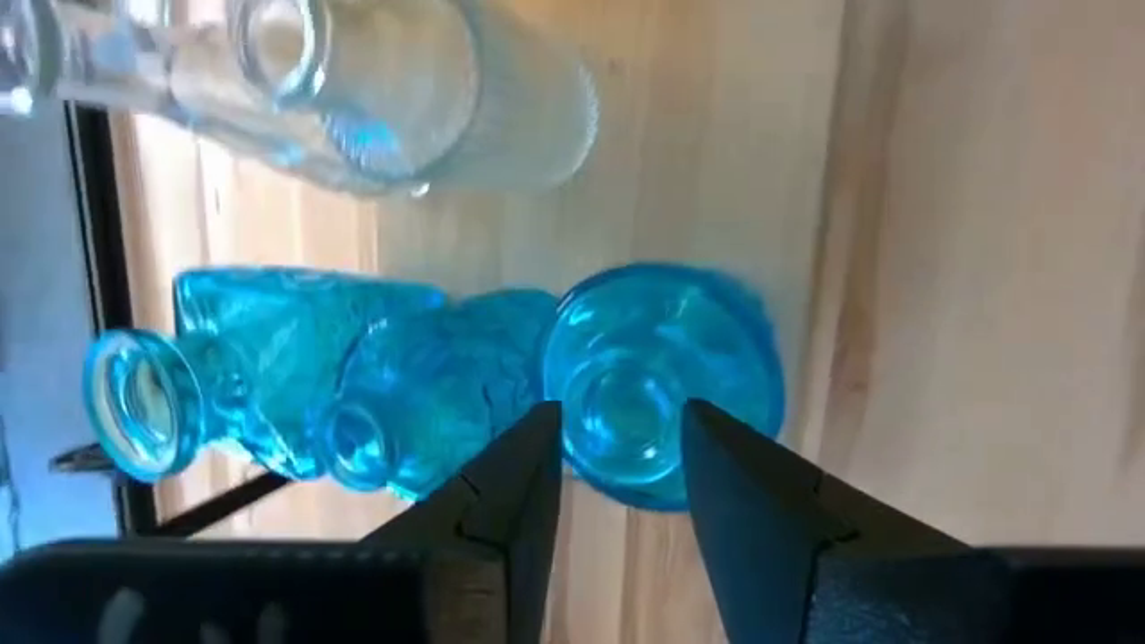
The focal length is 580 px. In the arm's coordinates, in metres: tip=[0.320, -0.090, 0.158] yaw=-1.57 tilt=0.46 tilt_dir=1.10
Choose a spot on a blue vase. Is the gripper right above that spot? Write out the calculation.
Blue vase: at (659, 380)
Going straight down, the gripper lands at: (681, 383)
Gap right in the image ≈ -0.005 m
Gap up in the image ≈ 0.001 m
Image right, in the arm's axes = (cos(yaw), sin(yaw)) = (cos(-1.57), sin(-1.57)) = (0.001, -1.000)
Image up, in the arm's axes = (-sin(yaw), cos(yaw)) = (1.000, 0.001)
Move = gap right · image right + gap up · image up = -0.005 · (0.001, -1.000) + 0.001 · (1.000, 0.001) = (0.001, 0.005) m
Goal = tip + move = (0.320, -0.090) + (0.001, 0.005) = (0.321, -0.085) m
Distance to move = √(0.001² + 0.005²) = 0.005 m
Lined up (within 0.02 m)? 0.005 < 0.02, so yes
